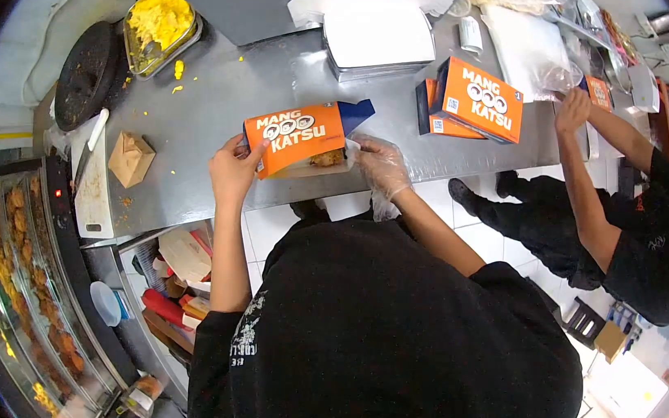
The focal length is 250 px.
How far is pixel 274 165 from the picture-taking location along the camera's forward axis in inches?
15.39

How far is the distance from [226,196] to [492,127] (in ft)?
1.487

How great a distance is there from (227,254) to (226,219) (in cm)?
5.2

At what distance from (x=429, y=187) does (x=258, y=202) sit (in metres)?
1.161

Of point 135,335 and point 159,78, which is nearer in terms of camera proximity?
point 159,78

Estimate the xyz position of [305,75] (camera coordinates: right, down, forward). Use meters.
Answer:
(-0.061, -0.277, 0.467)

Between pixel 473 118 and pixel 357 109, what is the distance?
0.654ft

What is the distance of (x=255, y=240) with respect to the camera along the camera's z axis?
1458 millimetres

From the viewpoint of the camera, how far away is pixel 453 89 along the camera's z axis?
0.352 meters

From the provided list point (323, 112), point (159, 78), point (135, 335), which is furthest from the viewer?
point (135, 335)

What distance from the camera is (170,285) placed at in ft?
3.720

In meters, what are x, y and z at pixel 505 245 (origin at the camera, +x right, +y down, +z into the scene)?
(1.169, 0.246, 1.417)

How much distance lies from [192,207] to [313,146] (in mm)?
342

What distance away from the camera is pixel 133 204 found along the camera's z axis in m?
0.501

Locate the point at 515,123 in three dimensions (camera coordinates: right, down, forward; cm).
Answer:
(33.4, -16.1, 35.7)

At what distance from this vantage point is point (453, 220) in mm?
1392

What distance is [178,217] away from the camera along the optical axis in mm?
506

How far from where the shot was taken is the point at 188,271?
988 mm

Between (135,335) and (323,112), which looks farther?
(135,335)

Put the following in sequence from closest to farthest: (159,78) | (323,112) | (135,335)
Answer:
(323,112)
(159,78)
(135,335)

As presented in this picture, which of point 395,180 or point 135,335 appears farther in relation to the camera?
point 135,335

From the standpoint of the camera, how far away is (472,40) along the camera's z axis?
414 millimetres

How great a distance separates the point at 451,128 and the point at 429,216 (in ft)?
0.596
